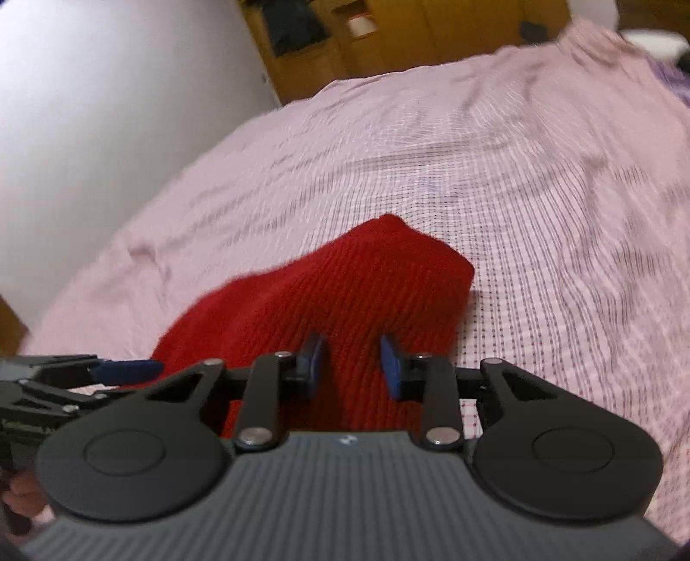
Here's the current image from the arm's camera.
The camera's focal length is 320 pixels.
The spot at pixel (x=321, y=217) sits 0.35 metres from the camera.
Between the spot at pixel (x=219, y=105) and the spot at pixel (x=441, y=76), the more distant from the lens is the spot at pixel (x=219, y=105).
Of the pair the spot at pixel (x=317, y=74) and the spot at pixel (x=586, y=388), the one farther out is the spot at pixel (x=317, y=74).
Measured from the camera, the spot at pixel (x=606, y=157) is 0.23 metres away.
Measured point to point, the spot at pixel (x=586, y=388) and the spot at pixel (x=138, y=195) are 2.30 metres apart.
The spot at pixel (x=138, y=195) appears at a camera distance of 1.76 metres.
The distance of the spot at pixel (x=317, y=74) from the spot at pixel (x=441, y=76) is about 2.57 metres.
